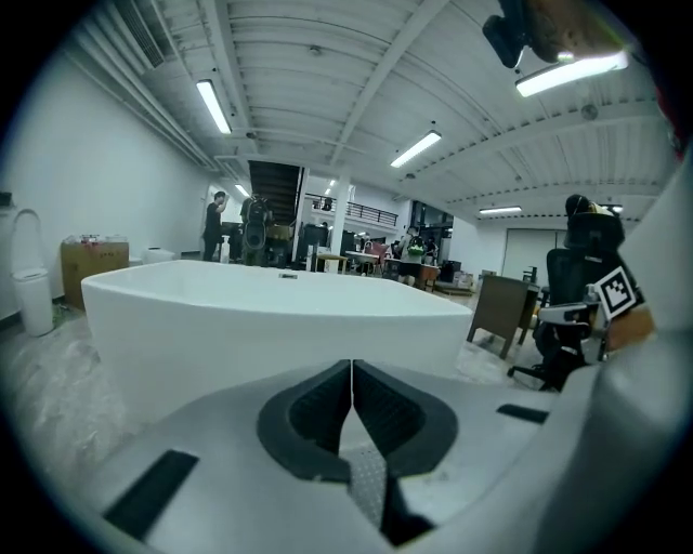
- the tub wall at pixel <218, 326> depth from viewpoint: 0.9 feet
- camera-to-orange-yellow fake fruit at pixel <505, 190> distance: no orange-yellow fake fruit visible
